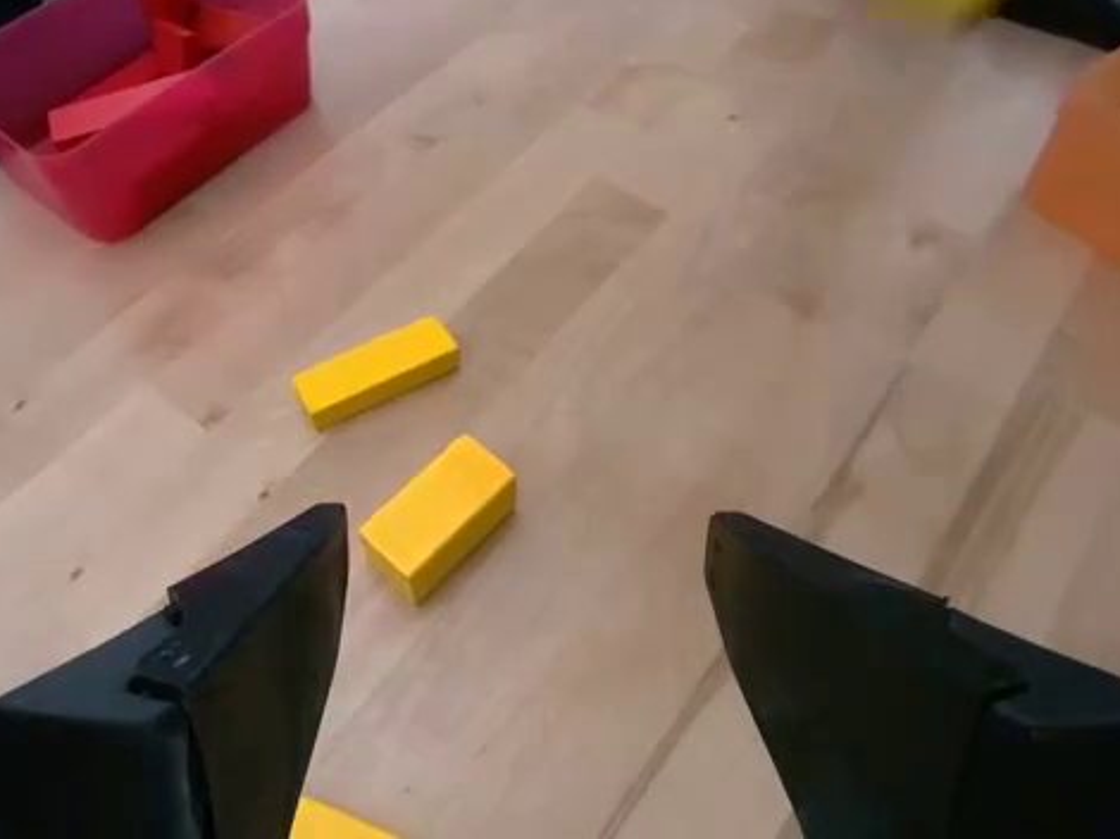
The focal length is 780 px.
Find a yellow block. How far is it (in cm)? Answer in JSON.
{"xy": [451, 506], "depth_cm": 30.2}
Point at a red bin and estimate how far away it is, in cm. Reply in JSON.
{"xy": [122, 175], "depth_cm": 40.4}
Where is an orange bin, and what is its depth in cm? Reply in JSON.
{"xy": [1118, 187], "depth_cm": 36.4}
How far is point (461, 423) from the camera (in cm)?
35.5
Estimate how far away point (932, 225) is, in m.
0.408
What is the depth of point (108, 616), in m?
0.315
